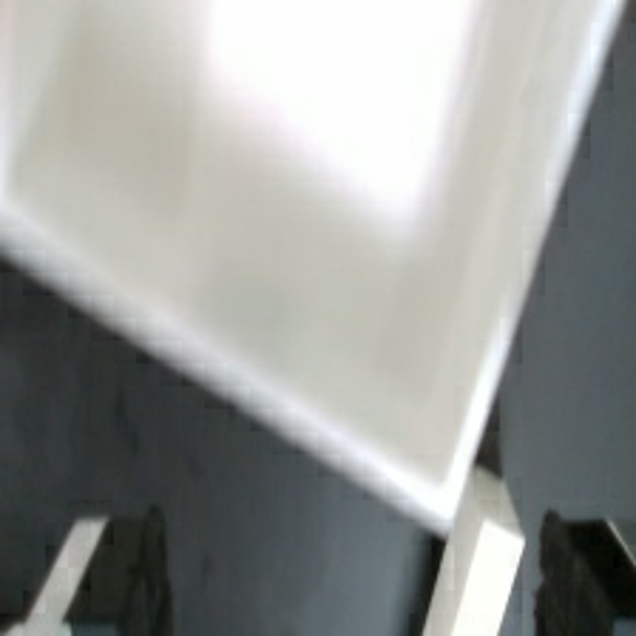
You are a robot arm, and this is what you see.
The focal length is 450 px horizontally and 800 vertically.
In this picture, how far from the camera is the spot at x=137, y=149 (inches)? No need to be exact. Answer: About 8 inches from the camera.
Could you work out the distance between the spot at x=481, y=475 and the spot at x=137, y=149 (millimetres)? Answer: The distance is about 195 millimetres.
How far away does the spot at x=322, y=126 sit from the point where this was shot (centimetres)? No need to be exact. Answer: It's roughly 21 centimetres from the lens.
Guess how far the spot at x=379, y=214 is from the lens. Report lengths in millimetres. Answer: Depth: 215 millimetres.
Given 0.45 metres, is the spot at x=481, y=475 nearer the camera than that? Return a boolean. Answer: True
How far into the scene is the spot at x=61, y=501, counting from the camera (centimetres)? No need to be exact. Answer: About 25 centimetres.
